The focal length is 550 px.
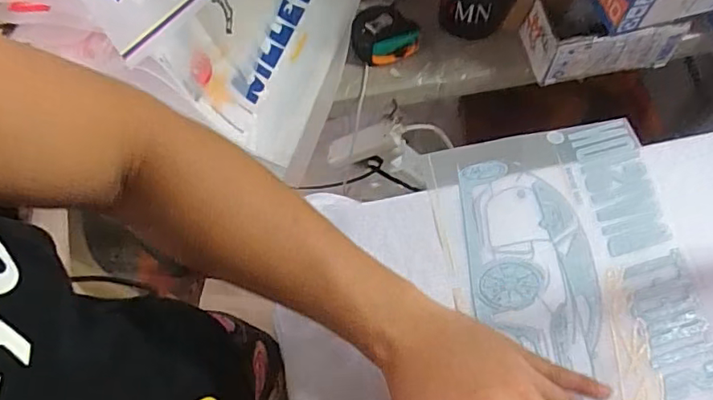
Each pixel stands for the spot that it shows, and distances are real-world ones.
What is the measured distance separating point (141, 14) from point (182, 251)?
0.766 feet

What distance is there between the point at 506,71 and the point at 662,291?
1.127 feet

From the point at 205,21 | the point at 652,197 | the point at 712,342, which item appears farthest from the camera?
the point at 205,21

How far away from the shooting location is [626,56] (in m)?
0.63

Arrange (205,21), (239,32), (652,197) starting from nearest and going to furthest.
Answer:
(652,197)
(205,21)
(239,32)

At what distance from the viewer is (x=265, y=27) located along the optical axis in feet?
2.14

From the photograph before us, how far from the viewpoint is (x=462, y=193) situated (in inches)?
18.33

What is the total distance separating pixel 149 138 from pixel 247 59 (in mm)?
339

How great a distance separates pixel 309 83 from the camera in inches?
25.55

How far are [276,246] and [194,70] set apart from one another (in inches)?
11.12

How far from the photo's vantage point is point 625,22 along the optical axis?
1.855 feet

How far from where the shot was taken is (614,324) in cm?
41.9

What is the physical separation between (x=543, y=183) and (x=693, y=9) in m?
0.29

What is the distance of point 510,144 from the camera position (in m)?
0.49

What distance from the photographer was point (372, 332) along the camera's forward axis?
1.170ft

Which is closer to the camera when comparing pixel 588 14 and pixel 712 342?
pixel 712 342

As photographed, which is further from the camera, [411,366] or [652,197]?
[652,197]

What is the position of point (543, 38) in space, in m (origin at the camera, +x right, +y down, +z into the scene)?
(0.223, -0.192, 0.641)

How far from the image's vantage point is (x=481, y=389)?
33.5 cm

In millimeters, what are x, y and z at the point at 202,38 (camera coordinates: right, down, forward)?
(-156, -164, 547)

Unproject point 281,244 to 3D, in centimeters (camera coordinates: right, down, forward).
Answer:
(-4.8, 2.8, 35.0)

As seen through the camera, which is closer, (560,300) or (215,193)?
(215,193)

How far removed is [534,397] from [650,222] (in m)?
0.20
